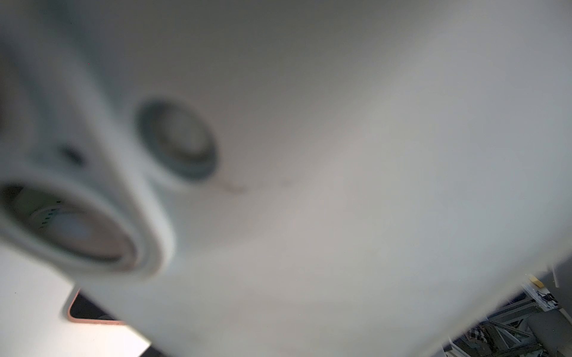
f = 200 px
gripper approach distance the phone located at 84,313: 97 millimeters
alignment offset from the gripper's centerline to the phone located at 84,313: 246 millimeters to the left, 152 millimeters down
